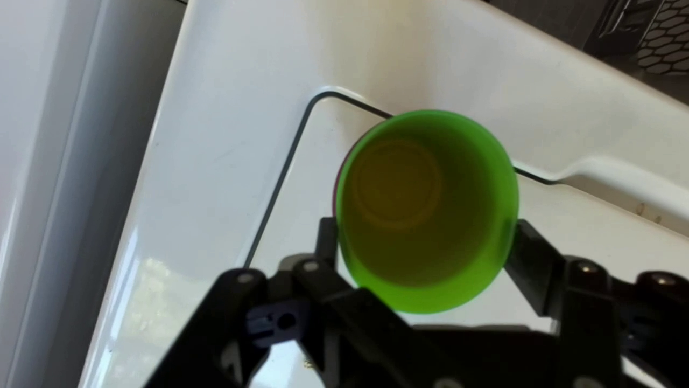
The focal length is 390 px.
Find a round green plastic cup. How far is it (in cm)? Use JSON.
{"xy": [427, 198], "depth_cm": 24.6}
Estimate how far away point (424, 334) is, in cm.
9.3
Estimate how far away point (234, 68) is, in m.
0.241
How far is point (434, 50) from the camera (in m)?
0.245
